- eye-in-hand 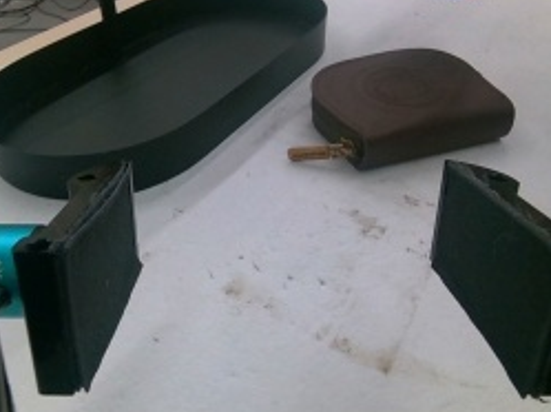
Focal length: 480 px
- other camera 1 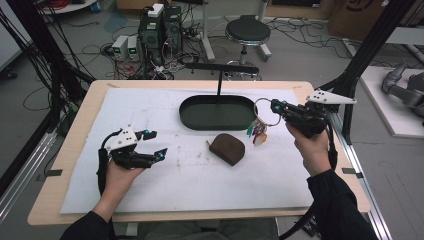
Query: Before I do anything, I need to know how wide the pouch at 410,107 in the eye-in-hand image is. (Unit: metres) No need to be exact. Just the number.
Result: 0.11
